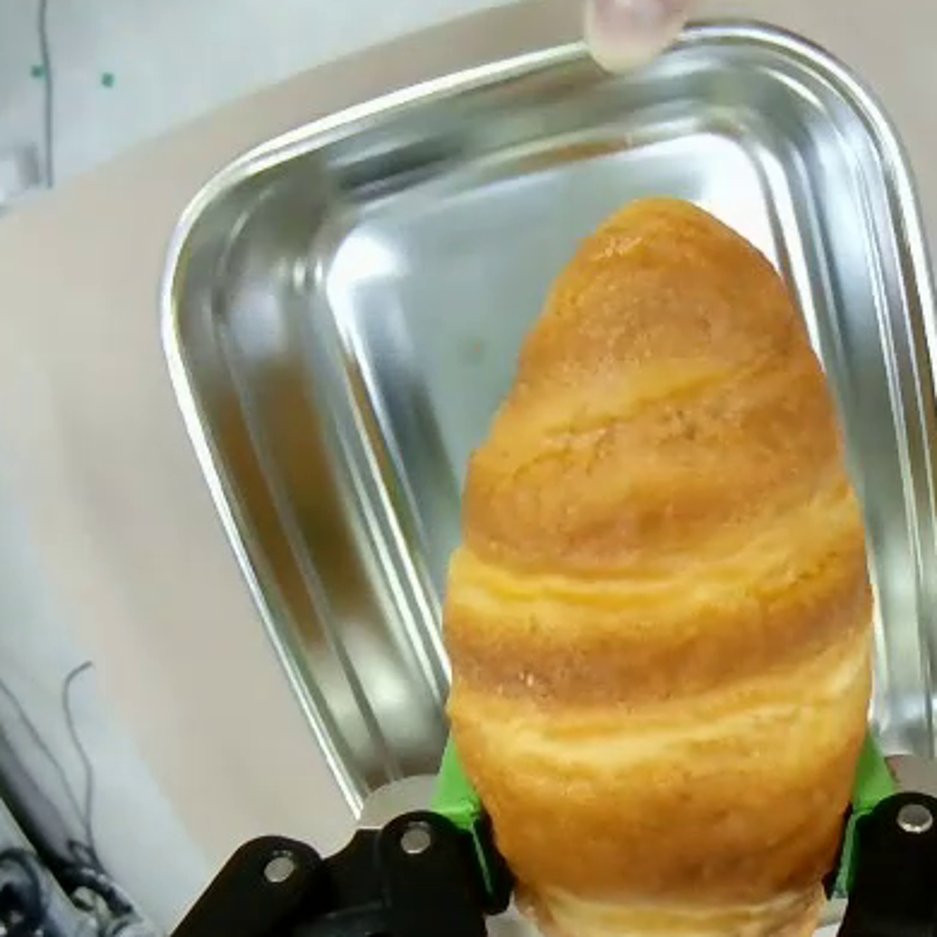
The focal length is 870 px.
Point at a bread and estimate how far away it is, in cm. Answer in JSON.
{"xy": [657, 616], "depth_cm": 9.7}
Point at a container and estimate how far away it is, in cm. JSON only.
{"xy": [287, 351], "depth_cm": 17.2}
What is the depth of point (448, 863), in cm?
9.9
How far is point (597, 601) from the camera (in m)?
0.099
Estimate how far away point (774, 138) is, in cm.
16.5
